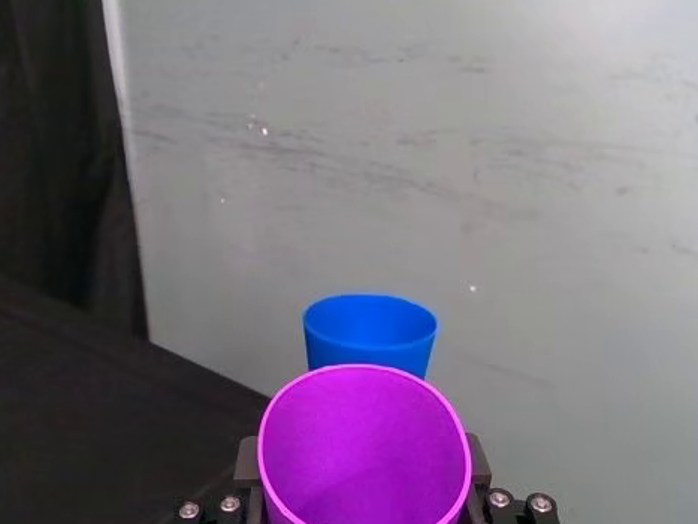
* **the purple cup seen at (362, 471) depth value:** 173 millimetres
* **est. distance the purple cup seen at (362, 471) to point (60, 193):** 881 millimetres
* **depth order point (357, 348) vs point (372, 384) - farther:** point (357, 348)
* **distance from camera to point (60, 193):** 905 millimetres
